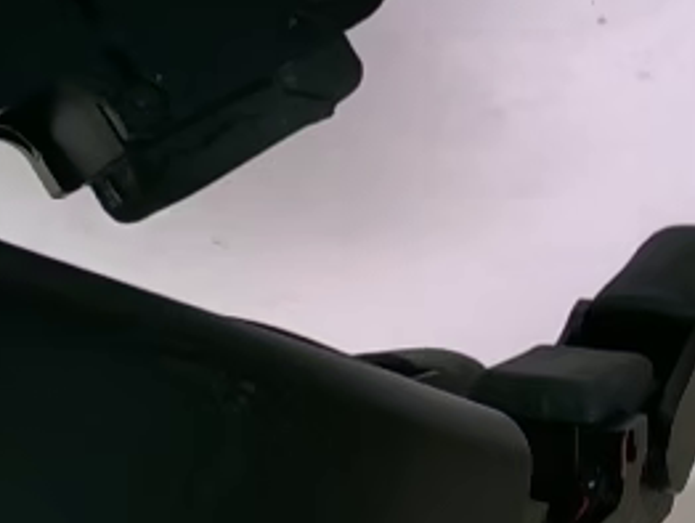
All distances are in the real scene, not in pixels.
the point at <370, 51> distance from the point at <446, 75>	0.031 m
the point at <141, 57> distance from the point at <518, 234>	0.328 m
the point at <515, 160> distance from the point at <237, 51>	0.286 m
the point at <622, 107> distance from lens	0.362 m
